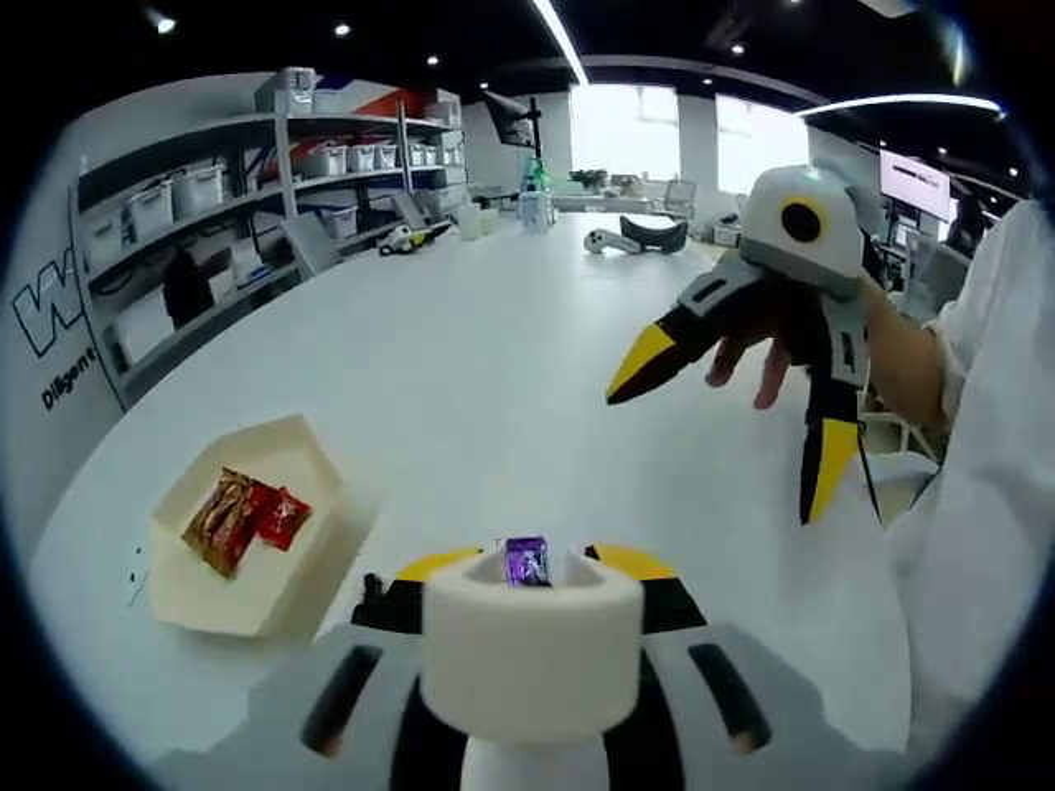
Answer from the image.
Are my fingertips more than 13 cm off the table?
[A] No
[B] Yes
A
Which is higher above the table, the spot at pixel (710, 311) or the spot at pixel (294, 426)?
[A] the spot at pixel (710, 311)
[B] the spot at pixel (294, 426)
A
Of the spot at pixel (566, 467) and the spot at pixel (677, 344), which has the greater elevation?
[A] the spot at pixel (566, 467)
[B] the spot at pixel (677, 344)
B
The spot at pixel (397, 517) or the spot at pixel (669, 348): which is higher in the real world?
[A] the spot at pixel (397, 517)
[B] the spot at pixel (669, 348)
B
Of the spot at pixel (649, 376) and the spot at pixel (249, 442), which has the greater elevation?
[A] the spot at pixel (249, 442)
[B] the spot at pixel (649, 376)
B
